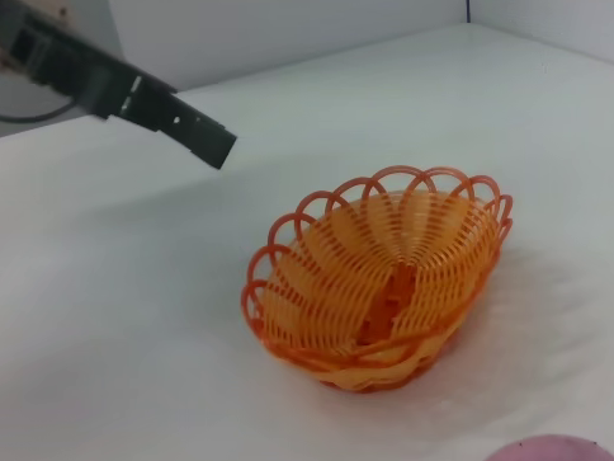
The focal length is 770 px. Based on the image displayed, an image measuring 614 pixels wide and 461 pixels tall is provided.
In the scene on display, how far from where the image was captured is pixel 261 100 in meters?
0.766

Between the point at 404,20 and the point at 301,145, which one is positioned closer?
the point at 301,145

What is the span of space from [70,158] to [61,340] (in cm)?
30.6

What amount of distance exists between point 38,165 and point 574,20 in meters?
0.508

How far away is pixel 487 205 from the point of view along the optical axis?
406 mm

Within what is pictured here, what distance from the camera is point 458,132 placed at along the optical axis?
607 mm

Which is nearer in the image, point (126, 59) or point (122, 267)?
point (122, 267)

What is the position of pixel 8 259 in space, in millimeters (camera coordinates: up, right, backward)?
(-20, -204, -536)

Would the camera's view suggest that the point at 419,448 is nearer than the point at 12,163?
Yes

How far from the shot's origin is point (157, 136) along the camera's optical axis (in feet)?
2.353

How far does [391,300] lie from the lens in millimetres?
395

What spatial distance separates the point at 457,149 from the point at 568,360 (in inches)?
10.21

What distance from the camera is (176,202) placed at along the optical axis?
0.577 m

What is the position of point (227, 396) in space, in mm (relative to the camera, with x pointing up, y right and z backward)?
(-79, -37, -366)

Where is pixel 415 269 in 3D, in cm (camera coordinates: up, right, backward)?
(-2.1, 5.9, -41.4)

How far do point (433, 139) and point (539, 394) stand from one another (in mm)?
307

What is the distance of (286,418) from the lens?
13.60 inches

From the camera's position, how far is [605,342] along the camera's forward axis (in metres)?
0.354

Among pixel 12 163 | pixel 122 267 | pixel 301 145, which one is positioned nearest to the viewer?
pixel 122 267

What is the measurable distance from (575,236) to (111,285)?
281 millimetres

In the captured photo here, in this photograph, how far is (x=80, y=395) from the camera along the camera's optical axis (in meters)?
0.387

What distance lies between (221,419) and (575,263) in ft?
0.676

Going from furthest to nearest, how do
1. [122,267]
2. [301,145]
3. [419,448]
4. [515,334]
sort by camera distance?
[301,145] → [122,267] → [515,334] → [419,448]
